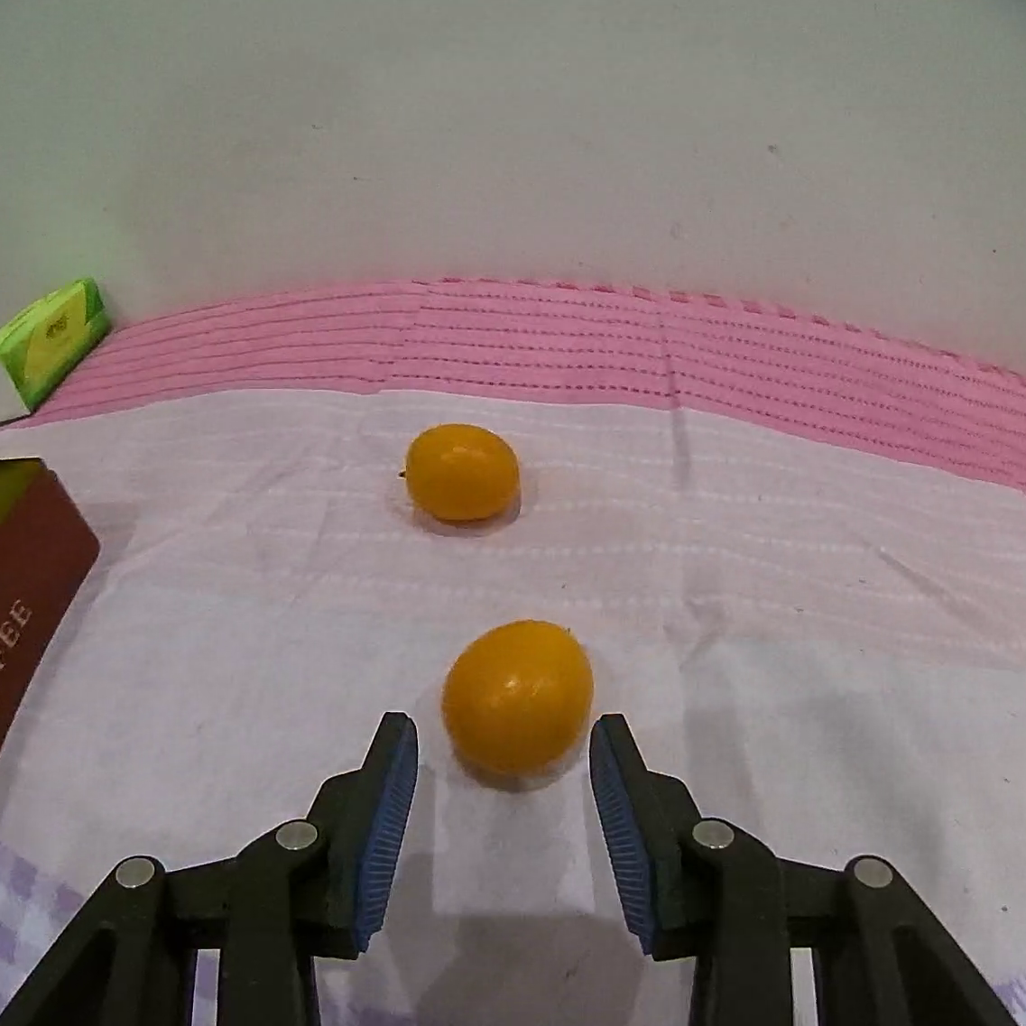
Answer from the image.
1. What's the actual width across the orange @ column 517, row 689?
Approximately 3.6 centimetres.
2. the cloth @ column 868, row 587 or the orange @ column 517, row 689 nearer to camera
That's the orange.
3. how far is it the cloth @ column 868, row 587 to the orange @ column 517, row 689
Approximately 14.5 centimetres.
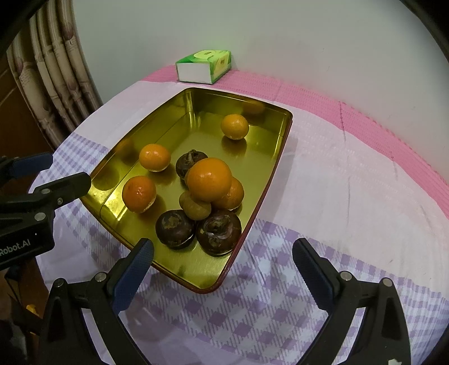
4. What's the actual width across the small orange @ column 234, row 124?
Approximately 3.8 centimetres.
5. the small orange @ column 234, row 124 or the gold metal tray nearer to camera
That's the small orange.
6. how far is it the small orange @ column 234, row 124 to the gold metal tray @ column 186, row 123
Approximately 9.1 centimetres.
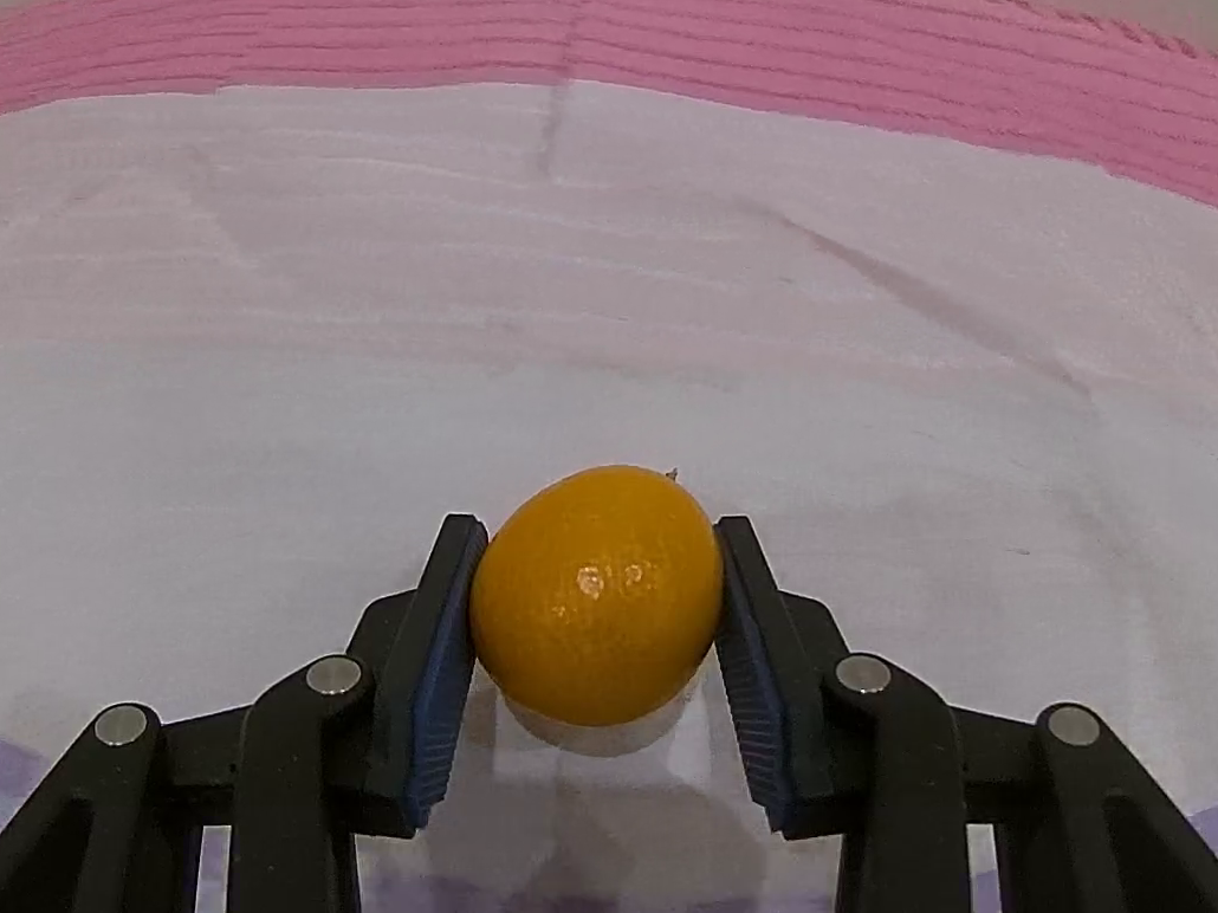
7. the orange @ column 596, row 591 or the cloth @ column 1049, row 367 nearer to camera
That's the orange.
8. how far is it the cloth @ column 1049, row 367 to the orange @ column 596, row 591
Approximately 15.6 centimetres.
